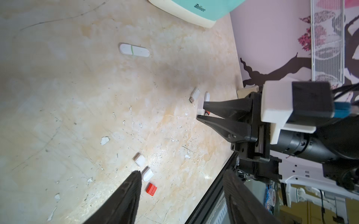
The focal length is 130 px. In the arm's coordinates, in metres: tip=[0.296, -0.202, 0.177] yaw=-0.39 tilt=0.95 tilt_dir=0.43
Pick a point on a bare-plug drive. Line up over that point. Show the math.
Bare-plug drive: pixel (194, 95)
Where the gripper would land: (114, 151)
Gap right in the image: about 0.206 m
Gap up in the image: about 0.128 m
Image right, in the arm's axes = (cos(yaw), sin(yaw)) = (cos(-0.39), sin(-0.39)) = (0.925, -0.380)
Image up, in the arm's axes = (-sin(yaw), cos(yaw)) = (0.380, 0.925)
Move = gap right * image right + gap up * image up = 0.206 * (0.925, -0.380) + 0.128 * (0.380, 0.925) = (0.239, 0.040) m
Target = tip + move = (0.296, -0.202) + (0.239, 0.040) = (0.535, -0.162) m
Distance to move = sqrt(0.239^2 + 0.040^2) = 0.242 m
Lined up before moving (within 0.02 m)? 0.242 >= 0.02, so no
